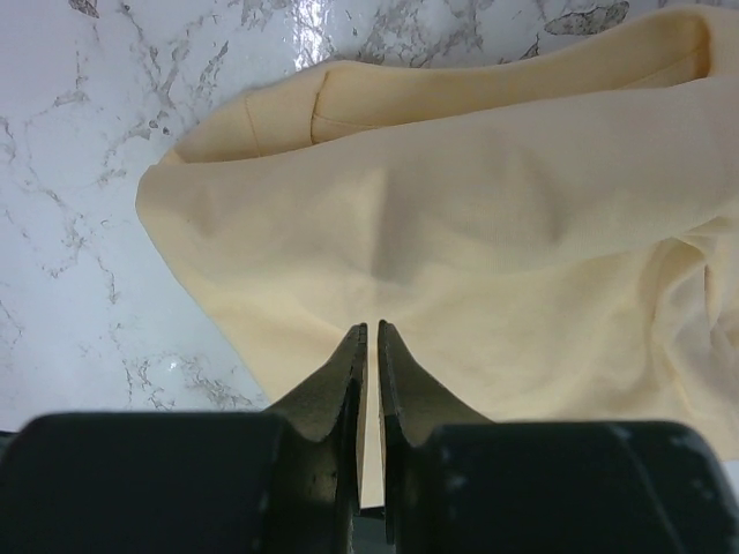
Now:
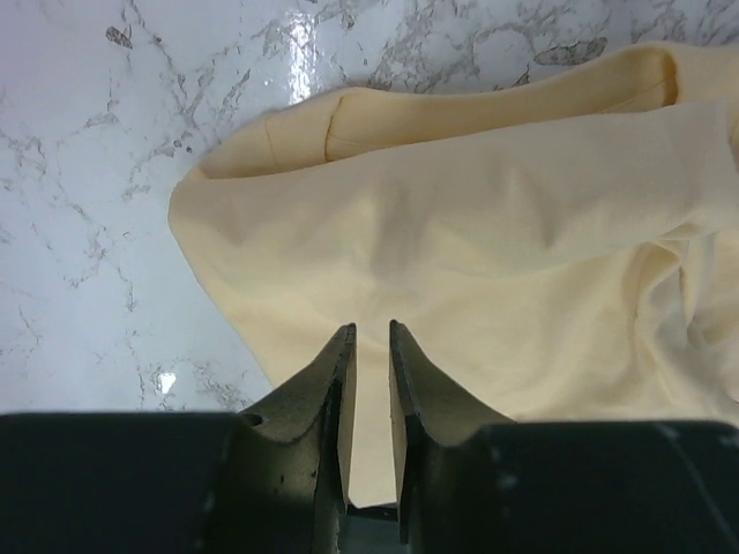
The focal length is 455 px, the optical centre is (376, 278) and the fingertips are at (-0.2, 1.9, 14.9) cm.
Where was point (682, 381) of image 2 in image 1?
[703, 390]
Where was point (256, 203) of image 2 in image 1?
[232, 190]
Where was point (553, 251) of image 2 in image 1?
[561, 245]
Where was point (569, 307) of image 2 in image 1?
[580, 307]
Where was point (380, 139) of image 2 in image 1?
[370, 118]
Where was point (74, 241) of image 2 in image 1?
[50, 229]
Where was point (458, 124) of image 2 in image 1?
[459, 101]
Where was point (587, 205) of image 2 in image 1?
[600, 195]
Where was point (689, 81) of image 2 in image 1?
[725, 50]
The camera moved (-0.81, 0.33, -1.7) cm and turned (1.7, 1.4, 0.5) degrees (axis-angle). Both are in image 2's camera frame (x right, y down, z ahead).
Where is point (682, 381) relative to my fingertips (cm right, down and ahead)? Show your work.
In image 1: (703, 390)
Lens distortion: small
Corrected for the turn = (703, 390) rotated by (-1.7, -1.4, -0.5) degrees = (690, 400)
Shift in y = 400 - 381 = 19 px
Pixels from centre = 400 - 278 = 122 px
Depth = (focal length · move down - pixels from centre · move ahead) / shift = (455 · 0.33 - 122 · (-1.7)) / 19 = (150.15 - (-207.4)) / 19 = 357.55 / 19 = 18.8 cm
Right of the camera ≈ 12.9 cm
Down from the camera ≈ 4.3 cm
Offset = (right, down, depth) - fingertips = (12.9, 4.3, 18.8) - (-0.2, 1.9, 14.9) = (13.1, 2.4, 3.9) cm
Would the fingertips close on that exact spot? no
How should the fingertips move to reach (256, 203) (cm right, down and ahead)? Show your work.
In image 1: (232, 190)
Lens distortion: small
Corrected for the turn = (232, 190) rotated by (-1.7, -1.4, -0.5) degrees = (220, 205)
Shift in x = 220 - 256 = -36 px
Pixels from centre = 220 - 376 = -156 px
Depth = (focal length · move right - pixels from centre · move ahead) / shift = (455 · (-0.81) - (-156) · (-1.7)) / (-36) = (-368.55 - 265.2) / (-36) = -633.75 / (-36) = 17.6 cm
Right of the camera = (x - centre x) · depth / focal length = (256 - 376) · 17.6 / 455 = -4.6 cm
Down from the camera = (y - centre y) · depth / focal length = (203 - 278) · 17.6 / 455 = -2.9 cm
Offset = (right, down, depth) - fingertips = (-4.6, -2.9, 17.6) - (-0.2, 1.9, 14.9) = (-4.4, -4.8, 2.7) cm
Would the fingertips close on that exact spot? no
